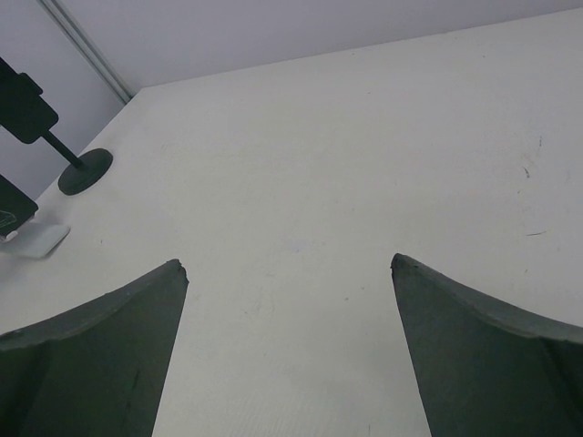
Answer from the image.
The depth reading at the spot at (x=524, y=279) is 10.5 inches.
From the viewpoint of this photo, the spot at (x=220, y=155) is 21.1 inches away.
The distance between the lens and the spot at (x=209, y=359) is 12.7 inches.
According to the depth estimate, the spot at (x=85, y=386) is 3.1 inches from the camera.
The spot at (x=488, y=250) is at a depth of 11.4 inches.
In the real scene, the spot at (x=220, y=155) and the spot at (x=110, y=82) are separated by 20.3 inches, point to point.
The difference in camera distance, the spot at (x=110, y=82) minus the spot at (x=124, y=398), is 29.8 inches.
